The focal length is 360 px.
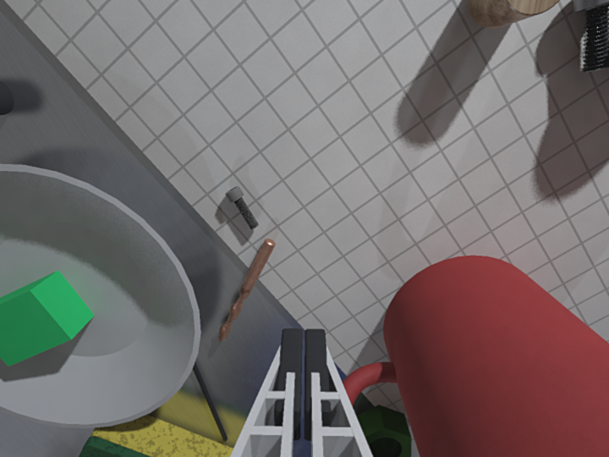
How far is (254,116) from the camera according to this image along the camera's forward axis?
164mm

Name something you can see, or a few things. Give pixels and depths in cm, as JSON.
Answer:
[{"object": "plate", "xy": [117, 289], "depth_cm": 19.6}, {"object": "nut", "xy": [386, 426], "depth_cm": 21.1}, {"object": "block", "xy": [40, 317], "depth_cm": 17.8}, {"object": "mug", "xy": [491, 366], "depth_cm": 12.3}, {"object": "bolt", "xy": [242, 206], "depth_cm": 17.4}]

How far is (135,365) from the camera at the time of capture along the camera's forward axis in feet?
0.682

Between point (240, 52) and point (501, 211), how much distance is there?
146 mm

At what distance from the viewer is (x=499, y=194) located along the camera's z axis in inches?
6.96

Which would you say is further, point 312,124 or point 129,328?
point 129,328

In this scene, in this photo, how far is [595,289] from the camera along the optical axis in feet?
0.641

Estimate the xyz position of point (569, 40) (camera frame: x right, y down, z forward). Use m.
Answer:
(0.113, -0.080, 0.152)

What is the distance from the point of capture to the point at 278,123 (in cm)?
16.5

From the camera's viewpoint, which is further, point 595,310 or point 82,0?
point 595,310

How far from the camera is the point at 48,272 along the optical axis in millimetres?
193

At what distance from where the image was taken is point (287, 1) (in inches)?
5.82

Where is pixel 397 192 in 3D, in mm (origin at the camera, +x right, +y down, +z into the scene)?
(46, -18, 177)

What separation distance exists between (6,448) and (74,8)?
0.286 metres

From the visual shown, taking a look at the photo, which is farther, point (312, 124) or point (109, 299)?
point (109, 299)

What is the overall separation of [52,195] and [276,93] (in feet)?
0.376

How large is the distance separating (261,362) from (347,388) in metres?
0.066

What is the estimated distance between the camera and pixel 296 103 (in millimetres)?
162
